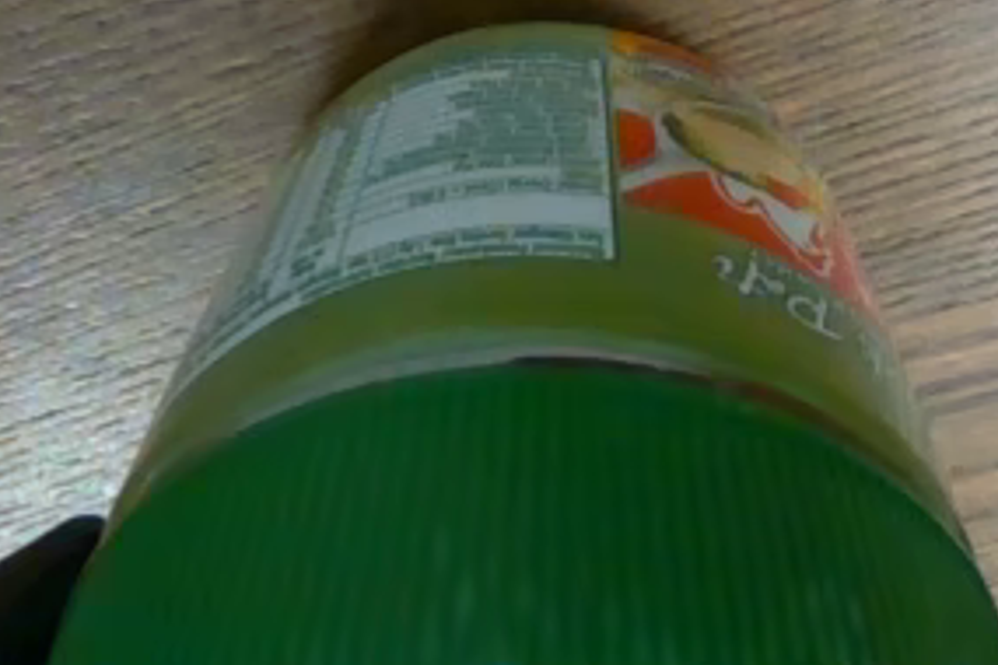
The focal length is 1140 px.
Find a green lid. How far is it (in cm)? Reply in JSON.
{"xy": [534, 579], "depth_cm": 6.0}
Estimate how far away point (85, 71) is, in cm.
12.5
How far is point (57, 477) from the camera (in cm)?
15.2
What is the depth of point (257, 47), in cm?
12.4
